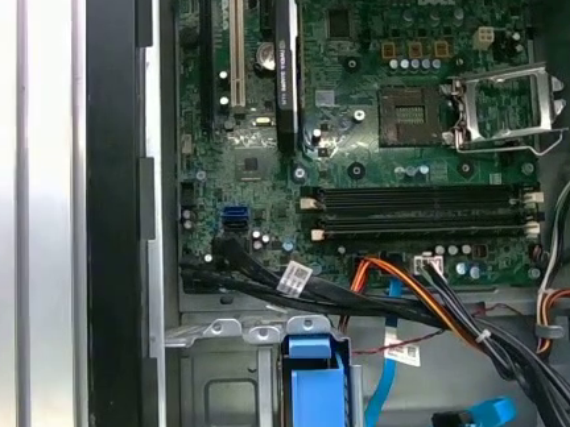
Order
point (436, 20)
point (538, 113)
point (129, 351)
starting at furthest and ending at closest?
point (436, 20)
point (538, 113)
point (129, 351)

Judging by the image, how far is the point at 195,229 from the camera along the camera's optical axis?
0.351m

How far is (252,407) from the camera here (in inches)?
13.72

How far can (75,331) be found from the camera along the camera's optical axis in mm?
360

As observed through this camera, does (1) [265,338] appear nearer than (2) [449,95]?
Yes

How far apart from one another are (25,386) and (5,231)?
0.110m

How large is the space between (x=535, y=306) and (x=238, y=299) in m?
0.203

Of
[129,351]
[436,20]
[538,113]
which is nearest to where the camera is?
[129,351]

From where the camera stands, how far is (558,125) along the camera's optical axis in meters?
0.344

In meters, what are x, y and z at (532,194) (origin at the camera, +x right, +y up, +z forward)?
(0.161, 0.012, 0.339)

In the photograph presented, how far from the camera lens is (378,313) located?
291 mm

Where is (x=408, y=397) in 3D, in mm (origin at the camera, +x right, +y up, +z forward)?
(86, -128, 354)

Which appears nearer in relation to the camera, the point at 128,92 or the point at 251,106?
the point at 128,92

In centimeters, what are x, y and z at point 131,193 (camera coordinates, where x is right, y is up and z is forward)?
(-5.7, 0.7, 19.6)

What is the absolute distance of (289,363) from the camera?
0.206 m

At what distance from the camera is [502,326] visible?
350mm

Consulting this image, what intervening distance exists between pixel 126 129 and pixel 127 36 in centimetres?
3.7

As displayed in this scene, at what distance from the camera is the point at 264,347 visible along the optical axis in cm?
20.7

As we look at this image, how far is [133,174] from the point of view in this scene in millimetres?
197

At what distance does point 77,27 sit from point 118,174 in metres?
0.249

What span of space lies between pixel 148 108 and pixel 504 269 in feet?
0.852

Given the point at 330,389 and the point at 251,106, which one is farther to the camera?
the point at 251,106

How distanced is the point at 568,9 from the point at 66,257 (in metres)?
0.370
